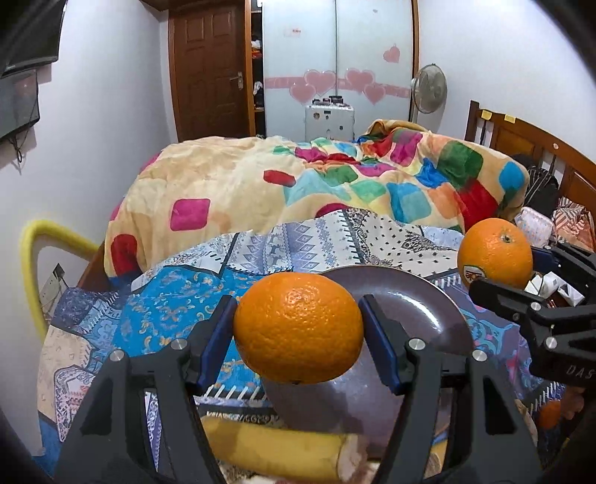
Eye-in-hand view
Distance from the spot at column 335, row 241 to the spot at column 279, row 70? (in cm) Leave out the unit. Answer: 179.3
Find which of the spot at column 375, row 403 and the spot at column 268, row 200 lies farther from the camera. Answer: spot at column 268, row 200
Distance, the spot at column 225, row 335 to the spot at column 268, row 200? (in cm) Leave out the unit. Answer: 40.5
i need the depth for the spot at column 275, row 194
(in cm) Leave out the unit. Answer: 49.0
